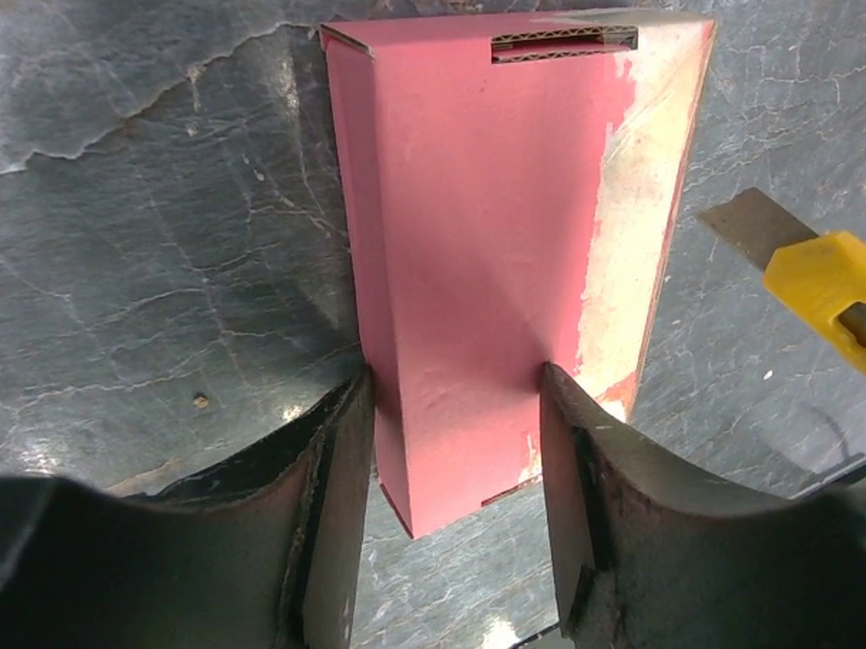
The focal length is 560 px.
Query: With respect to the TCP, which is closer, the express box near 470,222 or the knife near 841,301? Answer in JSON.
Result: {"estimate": "express box"}
